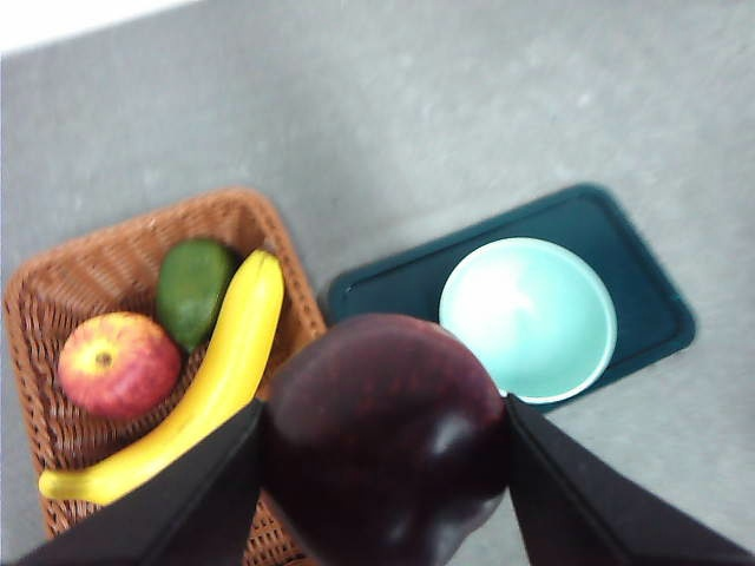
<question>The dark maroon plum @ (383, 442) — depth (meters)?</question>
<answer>0.096 m</answer>
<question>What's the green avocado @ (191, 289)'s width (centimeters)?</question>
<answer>4.7 cm</answer>
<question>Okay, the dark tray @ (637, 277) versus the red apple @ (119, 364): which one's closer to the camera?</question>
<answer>The red apple</answer>
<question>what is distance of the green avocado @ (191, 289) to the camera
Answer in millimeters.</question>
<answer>375 mm</answer>
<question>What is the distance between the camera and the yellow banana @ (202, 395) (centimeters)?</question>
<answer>36.0 cm</answer>
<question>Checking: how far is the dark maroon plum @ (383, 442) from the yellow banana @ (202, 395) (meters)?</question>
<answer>0.295 m</answer>
